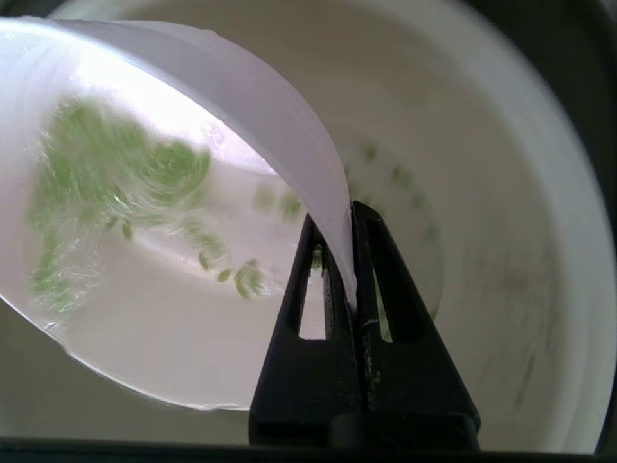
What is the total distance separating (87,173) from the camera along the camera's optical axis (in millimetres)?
142

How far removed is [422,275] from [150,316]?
153 millimetres

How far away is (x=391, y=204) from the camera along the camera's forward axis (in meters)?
0.242

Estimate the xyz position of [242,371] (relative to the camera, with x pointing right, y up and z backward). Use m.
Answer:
(-0.024, -0.050, -0.147)

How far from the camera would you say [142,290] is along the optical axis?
158 mm

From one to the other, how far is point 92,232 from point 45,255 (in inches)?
0.67

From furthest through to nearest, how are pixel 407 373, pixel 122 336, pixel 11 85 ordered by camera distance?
pixel 122 336, pixel 11 85, pixel 407 373

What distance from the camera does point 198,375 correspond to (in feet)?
0.481

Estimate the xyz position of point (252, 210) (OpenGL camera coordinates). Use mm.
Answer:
(-22, 8, -158)

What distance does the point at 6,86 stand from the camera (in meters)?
0.109

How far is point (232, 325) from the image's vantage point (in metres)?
0.158

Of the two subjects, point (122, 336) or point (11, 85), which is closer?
point (11, 85)

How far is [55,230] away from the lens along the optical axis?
0.142 m

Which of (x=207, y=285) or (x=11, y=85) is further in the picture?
(x=207, y=285)

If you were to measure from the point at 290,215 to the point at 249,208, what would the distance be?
0.016m

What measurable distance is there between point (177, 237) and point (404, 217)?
0.438 feet

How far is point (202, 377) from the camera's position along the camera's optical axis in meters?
0.146

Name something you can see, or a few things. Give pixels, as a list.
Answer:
- pot (533, 213)
